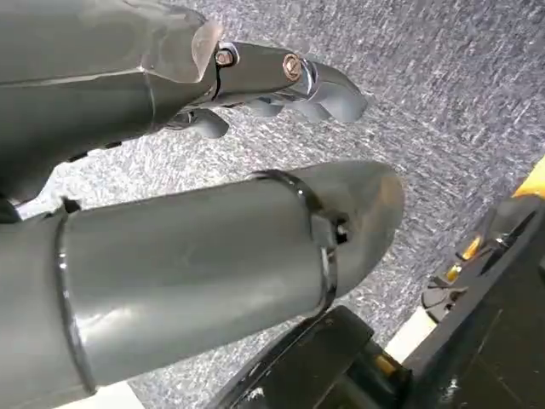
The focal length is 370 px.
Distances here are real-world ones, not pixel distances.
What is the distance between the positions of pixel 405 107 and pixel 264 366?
53.1 cm

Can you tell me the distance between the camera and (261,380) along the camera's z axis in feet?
0.338

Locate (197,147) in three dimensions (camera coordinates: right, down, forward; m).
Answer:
(-0.162, -0.123, 0.794)

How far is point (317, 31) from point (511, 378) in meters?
0.615

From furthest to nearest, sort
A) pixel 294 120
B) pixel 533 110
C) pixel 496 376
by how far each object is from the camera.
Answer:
pixel 294 120 > pixel 533 110 > pixel 496 376

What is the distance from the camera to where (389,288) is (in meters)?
0.606

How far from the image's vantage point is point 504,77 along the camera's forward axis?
48.3 cm

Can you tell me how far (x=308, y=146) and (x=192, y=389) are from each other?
0.639m

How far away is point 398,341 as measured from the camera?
608 millimetres

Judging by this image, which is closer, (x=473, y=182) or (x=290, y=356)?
(x=290, y=356)

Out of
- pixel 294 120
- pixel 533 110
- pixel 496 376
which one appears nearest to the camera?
pixel 496 376

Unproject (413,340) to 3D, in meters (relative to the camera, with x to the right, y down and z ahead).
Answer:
(0.230, 0.222, 0.591)

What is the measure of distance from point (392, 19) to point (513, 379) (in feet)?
1.854

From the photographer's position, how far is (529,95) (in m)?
0.471

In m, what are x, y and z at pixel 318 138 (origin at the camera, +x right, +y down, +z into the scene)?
(0.081, -0.116, 0.645)

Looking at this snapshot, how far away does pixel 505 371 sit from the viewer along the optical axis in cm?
10.9

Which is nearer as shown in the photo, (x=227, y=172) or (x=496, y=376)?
(x=496, y=376)

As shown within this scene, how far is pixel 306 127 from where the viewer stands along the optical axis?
656 millimetres

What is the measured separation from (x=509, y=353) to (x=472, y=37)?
1.686ft

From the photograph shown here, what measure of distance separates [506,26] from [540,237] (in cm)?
44.9

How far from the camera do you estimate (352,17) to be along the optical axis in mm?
583

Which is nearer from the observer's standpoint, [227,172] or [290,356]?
[290,356]

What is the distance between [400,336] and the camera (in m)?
0.607
